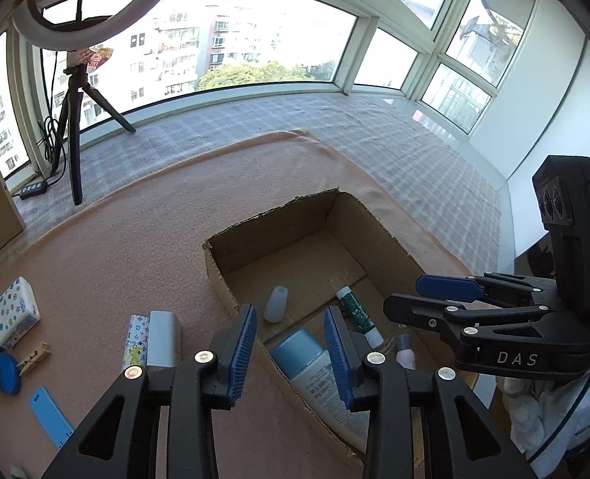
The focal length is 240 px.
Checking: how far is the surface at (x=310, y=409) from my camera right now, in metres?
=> Roughly 0.13 metres.
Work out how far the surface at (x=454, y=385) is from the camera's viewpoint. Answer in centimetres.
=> 5 centimetres.
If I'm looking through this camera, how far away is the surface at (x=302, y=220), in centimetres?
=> 26 centimetres, roughly.
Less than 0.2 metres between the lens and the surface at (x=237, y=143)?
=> no
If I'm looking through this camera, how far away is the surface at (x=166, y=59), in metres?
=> It's 0.34 metres away.
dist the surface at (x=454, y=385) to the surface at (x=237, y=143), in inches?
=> 16 inches or so.
